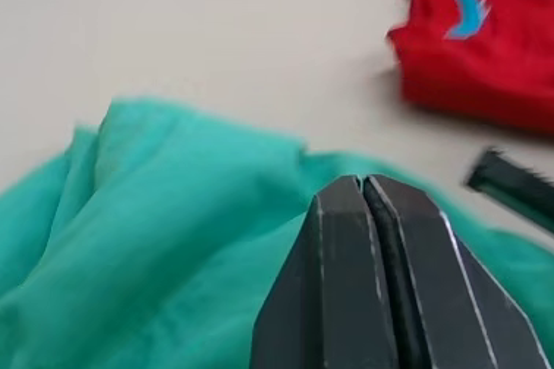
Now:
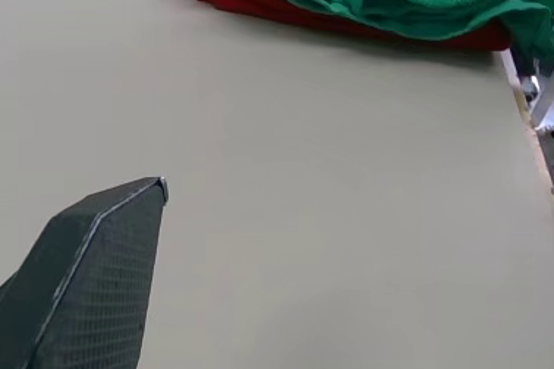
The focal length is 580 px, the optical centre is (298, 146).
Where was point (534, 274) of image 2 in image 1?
out of view
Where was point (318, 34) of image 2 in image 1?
[551, 127]
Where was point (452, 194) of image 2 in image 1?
out of view
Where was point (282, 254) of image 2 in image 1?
out of view
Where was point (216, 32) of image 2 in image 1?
[430, 149]
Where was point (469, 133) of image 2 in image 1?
out of view
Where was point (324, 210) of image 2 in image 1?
out of view
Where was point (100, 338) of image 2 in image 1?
on the gripper
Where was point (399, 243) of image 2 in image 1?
out of view
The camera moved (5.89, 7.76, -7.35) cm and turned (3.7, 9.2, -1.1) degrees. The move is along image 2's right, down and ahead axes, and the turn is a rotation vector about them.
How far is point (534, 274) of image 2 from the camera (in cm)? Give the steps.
In image 1: out of view, so can't triangulate
Depth ≈ 20.1 cm
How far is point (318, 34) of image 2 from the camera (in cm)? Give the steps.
In image 1: (551, 127)
Lens distortion: small
Without the rotation = (551, 127) rotated by (-3.7, -9.2, 1.1) degrees = (447, 168)
Disparity in y = 168 - 34 = 134 px
Pixels from centre = 168 - 146 = 22 px
Depth = (focal length · move down - pixels from centre · move ahead) / disparity = (580 · 7.76 - 22 · (-7.35)) / 134 = (4500.8 - (-161.7)) / 134 = 4662.5 / 134 = 34.8 cm
